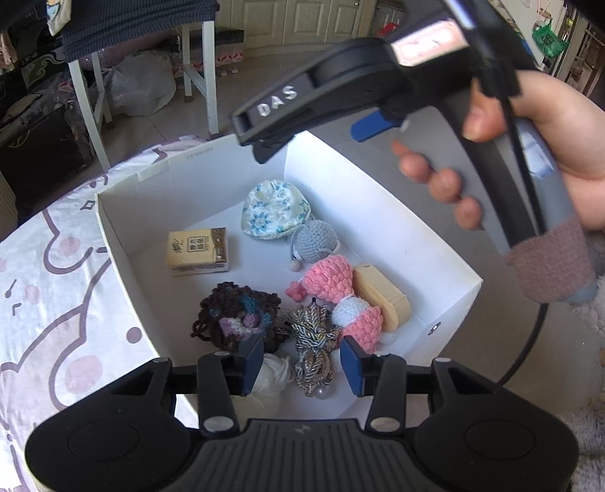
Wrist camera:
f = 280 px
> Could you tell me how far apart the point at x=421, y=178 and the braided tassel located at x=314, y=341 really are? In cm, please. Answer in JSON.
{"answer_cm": 18.0}
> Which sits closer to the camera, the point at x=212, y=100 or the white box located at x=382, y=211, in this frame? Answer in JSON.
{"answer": "white box located at x=382, y=211"}
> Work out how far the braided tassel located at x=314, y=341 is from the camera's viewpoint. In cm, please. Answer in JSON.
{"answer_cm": 26.1}
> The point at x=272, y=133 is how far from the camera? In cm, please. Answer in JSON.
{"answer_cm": 13.1}
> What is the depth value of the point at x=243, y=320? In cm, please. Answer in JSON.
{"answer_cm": 26.0}
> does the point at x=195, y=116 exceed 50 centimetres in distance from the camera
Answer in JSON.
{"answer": true}
